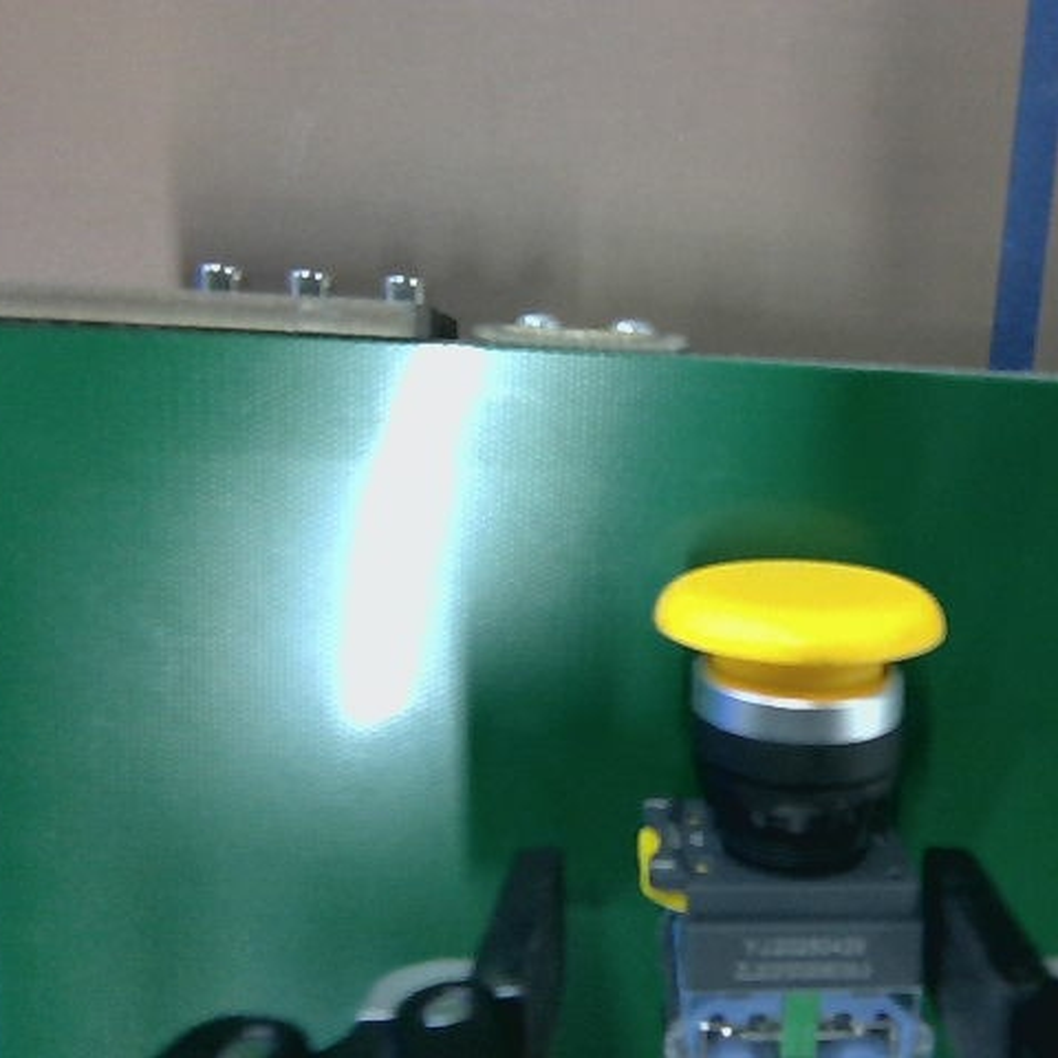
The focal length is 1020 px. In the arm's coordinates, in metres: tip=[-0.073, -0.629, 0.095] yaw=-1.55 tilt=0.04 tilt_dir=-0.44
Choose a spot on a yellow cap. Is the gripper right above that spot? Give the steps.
Yellow cap: pixel (787, 627)
Spot straight below the gripper: (757, 898)
Error right in the image ≈ 0.002 m
Error up in the image ≈ 0.047 m
Image right, in the arm's axes = (cos(yaw), sin(yaw)) = (cos(-1.55), sin(-1.55)) = (0.021, -1.000)
Image up, in the arm's axes = (-sin(yaw), cos(yaw)) = (1.000, 0.021)
Move = error right × image right + error up × image up = 0.002 × (0.021, -1.000) + 0.047 × (1.000, 0.021) = (0.047, -0.001) m
Goal = tip + move = (-0.073, -0.629) + (0.047, -0.001) = (-0.026, -0.630) m
Length of the move = √(0.047² + (-0.001)²) = 0.047 m
Lined up (within 0.02 m)? 0.047 ≥ 0.02, so no
